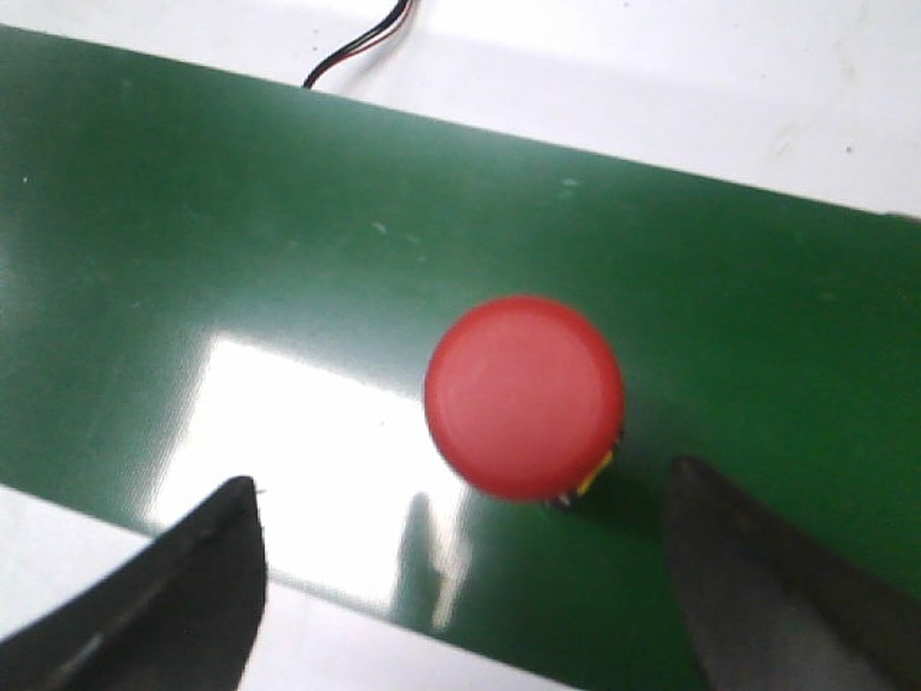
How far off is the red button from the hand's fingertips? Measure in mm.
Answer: About 26 mm straight-line.
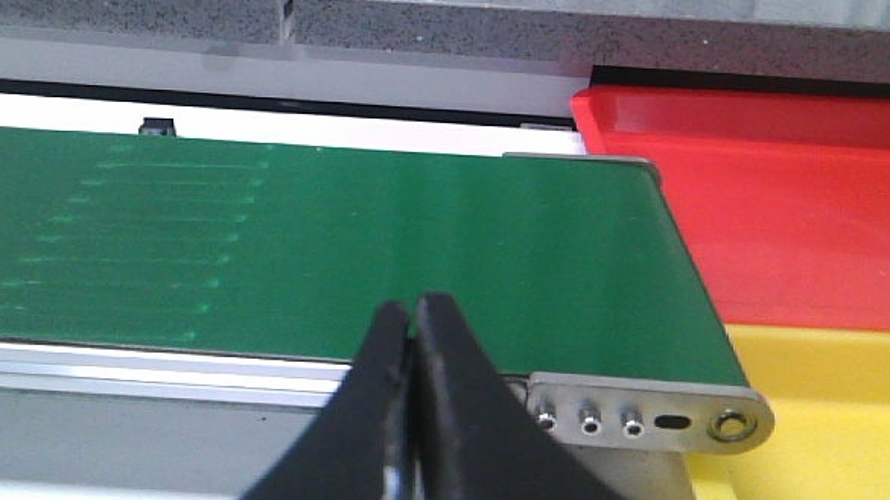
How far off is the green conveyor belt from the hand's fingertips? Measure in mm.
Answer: About 237 mm straight-line.
